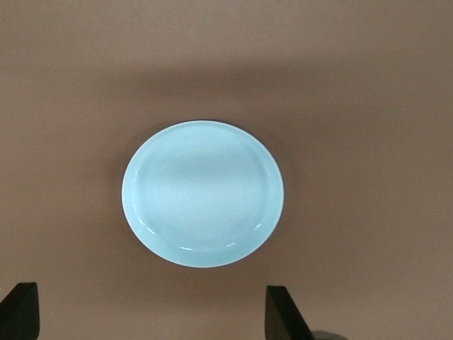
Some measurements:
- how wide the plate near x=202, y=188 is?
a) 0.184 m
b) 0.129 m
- a)
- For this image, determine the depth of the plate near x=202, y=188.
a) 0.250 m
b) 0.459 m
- b)
